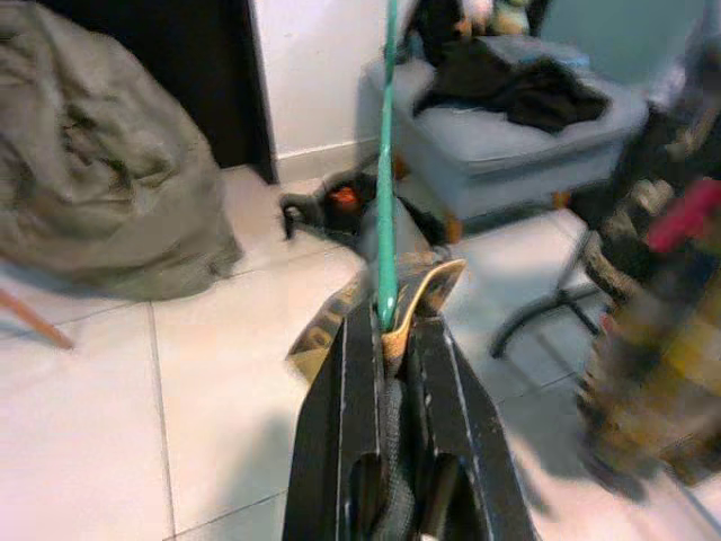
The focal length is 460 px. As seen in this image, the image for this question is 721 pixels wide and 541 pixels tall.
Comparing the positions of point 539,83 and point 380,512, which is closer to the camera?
point 380,512

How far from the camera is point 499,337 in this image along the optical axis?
1011mm

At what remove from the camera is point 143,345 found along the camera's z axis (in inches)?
39.82

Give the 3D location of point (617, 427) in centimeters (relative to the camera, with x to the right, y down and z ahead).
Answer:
(36.4, 23.2, 67.0)

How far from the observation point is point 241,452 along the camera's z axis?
2.861 feet

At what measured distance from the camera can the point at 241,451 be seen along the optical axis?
2.866 ft

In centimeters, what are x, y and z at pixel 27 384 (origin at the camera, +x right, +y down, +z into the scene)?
(-69.7, 24.1, 94.5)

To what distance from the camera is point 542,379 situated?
100.8 cm

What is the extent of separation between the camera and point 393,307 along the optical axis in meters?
0.093

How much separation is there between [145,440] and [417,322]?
95.7 centimetres

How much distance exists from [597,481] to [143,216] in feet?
3.314

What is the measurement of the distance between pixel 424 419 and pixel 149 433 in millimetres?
969

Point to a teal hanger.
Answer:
(385, 169)

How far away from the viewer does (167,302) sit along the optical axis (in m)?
1.094

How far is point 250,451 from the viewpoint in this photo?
87.3cm

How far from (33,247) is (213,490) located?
2.154 ft

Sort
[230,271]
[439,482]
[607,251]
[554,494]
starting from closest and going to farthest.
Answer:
[439,482], [607,251], [554,494], [230,271]

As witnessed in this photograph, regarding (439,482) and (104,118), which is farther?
(104,118)
